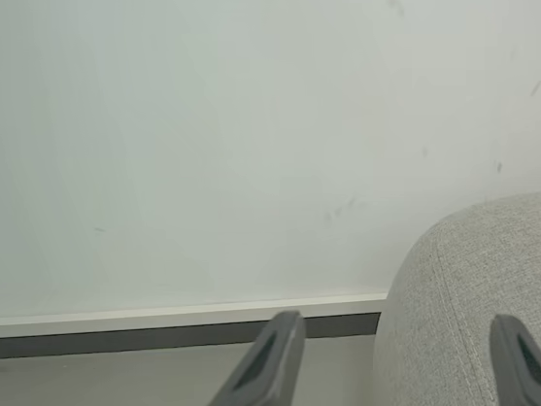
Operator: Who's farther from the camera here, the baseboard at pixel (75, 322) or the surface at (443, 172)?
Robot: The baseboard at pixel (75, 322).
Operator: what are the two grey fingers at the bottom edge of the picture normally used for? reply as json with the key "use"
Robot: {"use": "gripping and holding objects"}
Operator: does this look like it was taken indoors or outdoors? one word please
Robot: indoors
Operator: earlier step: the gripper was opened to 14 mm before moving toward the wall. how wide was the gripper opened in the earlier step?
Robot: it was opened to 14 mm.
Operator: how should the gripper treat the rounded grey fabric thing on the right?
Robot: press gently, don't snag the fabric
